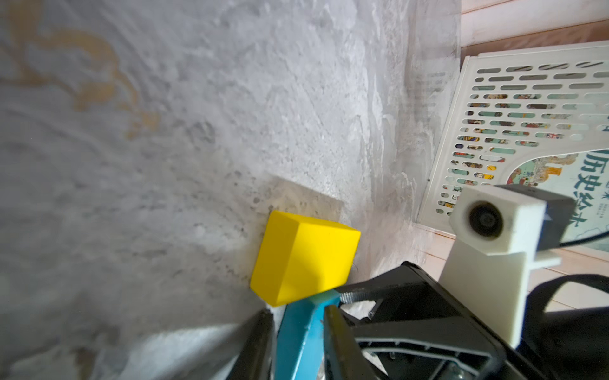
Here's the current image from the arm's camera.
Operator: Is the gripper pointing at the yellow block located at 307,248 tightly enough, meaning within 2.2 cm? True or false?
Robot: False.
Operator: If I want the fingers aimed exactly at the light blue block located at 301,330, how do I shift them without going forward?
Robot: 0.1 cm to the right and 0.7 cm down.
